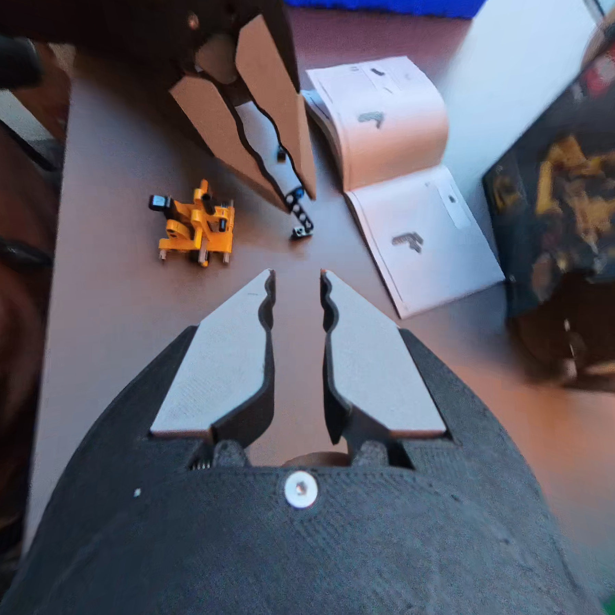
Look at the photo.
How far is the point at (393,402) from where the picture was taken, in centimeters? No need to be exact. 7 centimeters
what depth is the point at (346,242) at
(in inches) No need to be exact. 9 inches
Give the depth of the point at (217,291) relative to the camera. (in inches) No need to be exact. 8 inches
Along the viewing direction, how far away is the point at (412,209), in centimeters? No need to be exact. 25 centimeters
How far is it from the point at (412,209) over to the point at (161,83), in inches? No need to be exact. 8 inches
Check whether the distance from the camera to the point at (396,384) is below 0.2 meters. Yep
